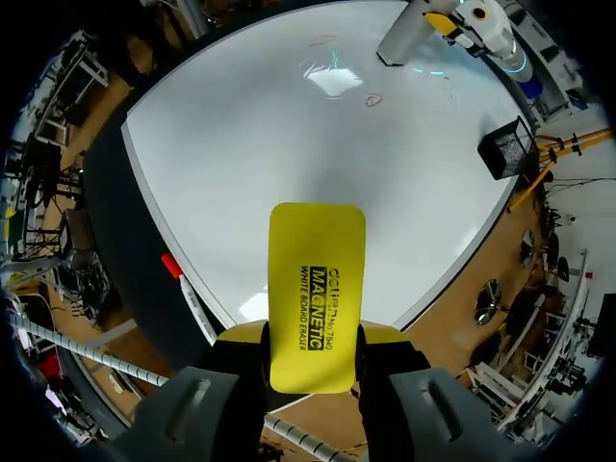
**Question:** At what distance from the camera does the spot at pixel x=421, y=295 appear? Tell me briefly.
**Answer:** Estimated at 9.5 inches.

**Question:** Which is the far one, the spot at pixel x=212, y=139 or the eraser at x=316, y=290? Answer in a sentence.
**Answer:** That's the spot at pixel x=212, y=139.

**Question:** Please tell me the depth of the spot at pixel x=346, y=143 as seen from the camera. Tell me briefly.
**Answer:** 9.3 inches.

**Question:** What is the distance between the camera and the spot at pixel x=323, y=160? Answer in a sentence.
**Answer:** The depth is 9.2 inches.

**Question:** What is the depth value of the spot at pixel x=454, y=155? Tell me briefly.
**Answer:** Somewhere near 9.6 inches.

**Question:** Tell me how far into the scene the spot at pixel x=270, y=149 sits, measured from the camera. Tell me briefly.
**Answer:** 9.1 inches.

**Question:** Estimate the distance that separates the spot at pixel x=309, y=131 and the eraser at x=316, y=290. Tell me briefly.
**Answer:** Somewhere around 8.4 inches.

